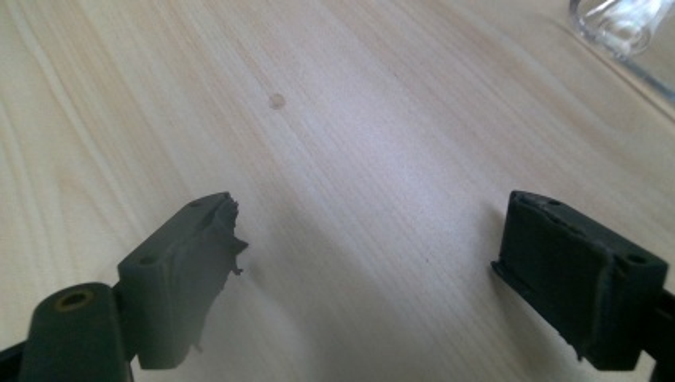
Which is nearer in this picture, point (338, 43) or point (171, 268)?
point (171, 268)

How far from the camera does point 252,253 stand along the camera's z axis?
0.362 ft

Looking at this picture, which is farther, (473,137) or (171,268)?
(473,137)

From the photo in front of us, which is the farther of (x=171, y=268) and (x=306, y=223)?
(x=306, y=223)

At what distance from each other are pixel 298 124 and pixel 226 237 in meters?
0.050

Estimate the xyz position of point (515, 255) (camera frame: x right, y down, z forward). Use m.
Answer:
(0.043, 0.016, 0.082)

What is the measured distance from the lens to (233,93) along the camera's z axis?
0.422 ft

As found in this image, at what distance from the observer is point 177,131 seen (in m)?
0.127

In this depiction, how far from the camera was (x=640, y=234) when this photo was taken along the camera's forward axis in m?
0.100

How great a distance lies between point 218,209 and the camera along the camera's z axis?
8.6 cm

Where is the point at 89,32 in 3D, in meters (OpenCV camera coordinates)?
(-0.105, -0.067, 0.146)

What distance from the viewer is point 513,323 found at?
0.097 metres

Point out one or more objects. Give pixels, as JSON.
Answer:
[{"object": "clear rack", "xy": [621, 26]}]

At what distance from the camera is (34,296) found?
0.372ft

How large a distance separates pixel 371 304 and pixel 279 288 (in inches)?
1.12

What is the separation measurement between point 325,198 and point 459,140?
0.048 meters

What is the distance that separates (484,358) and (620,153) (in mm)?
76

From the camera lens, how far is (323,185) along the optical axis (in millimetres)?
114
